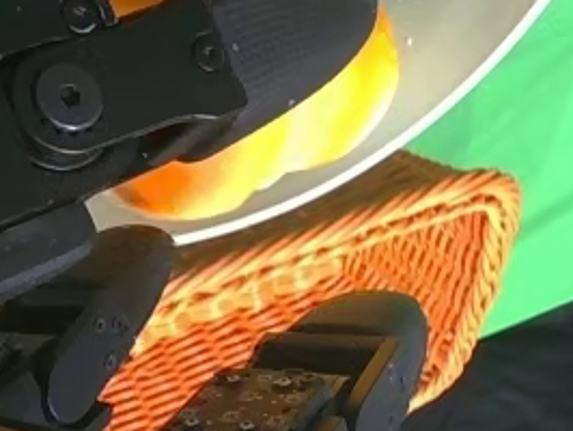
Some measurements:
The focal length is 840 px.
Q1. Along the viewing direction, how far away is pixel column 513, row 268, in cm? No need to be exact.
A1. 55 centimeters

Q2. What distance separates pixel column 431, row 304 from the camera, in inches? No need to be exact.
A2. 16 inches

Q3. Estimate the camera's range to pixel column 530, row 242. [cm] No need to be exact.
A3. 54 centimeters

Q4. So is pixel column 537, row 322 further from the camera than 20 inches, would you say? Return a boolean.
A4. True

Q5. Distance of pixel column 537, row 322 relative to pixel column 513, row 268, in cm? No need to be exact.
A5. 44 centimeters

